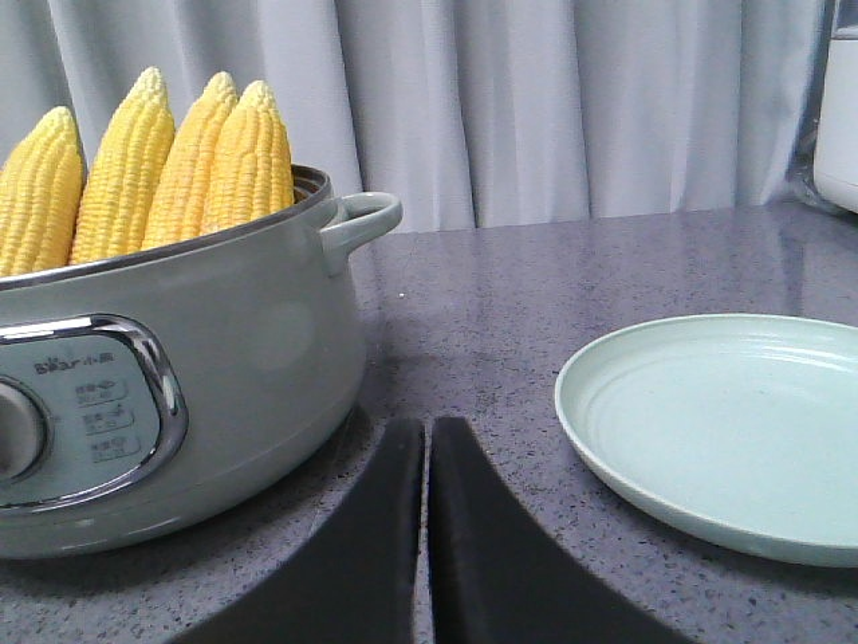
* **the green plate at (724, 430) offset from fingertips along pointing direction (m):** 0.180
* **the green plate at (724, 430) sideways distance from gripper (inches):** 5.8 right
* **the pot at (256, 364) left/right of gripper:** left
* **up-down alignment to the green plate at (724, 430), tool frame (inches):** 4.1 down
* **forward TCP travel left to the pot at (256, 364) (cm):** 15.4
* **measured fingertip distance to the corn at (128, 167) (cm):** 34.8
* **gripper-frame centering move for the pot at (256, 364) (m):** 0.071 left, 0.055 down
